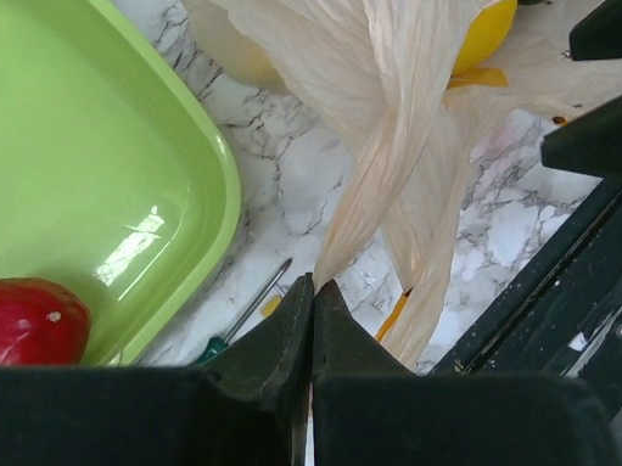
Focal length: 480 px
Does the shiny red ball at pixel (17, 321) appear closer to the camera than the spot at (192, 169) in this picture?
Answer:
yes
Could you estimate how far the tray at pixel (67, 151) is from the camera? No need to be exact.
Answer:
It's roughly 330 millimeters from the lens.
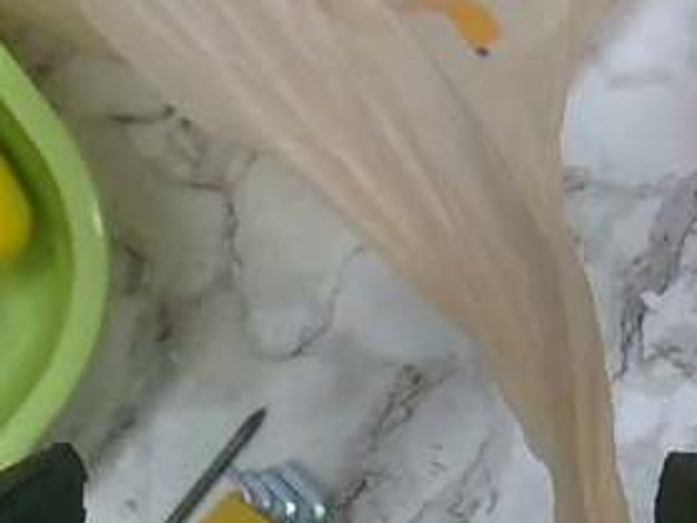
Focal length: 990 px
Does the spot at (39, 1) appear closer to the camera than the spot at (351, 46) in this picture?
Answer:
no
Could you estimate how far the worktop at pixel (353, 318) is from the camera? No need to be exact.
Answer:
It's roughly 333 millimeters from the lens.
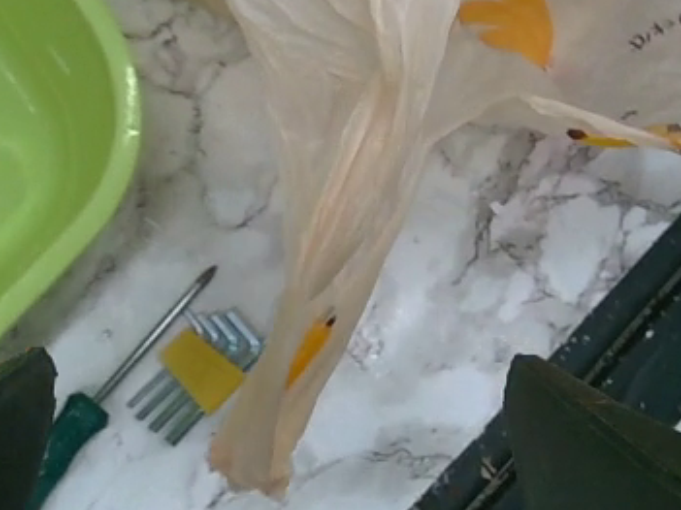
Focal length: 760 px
Does the spot at (101, 41) appear closer to the camera than the spot at (674, 357) in this picture?
Answer:
yes
Could you estimate how far the spot at (474, 200) is from the camera? No need to be exact.
Answer:
It's roughly 371 millimeters from the lens.
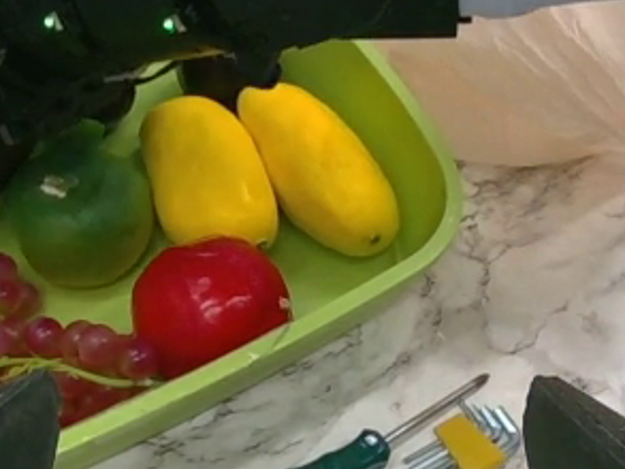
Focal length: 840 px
Could you estimate how far the shiny red ball at pixel (205, 297) is from the camera? No need to be exact.
Answer:
It's roughly 372 millimeters from the lens.
